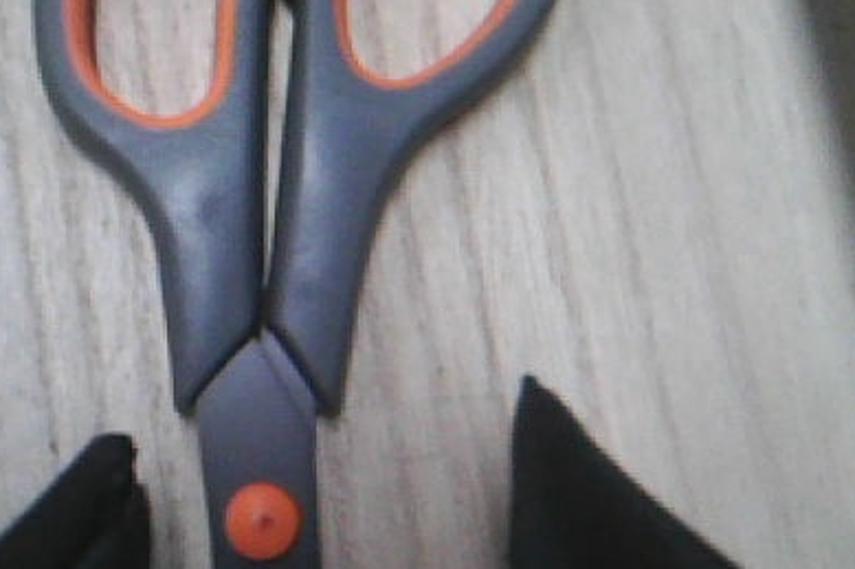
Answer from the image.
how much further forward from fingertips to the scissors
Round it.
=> 4 centimetres.
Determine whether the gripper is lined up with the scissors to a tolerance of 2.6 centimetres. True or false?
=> True.
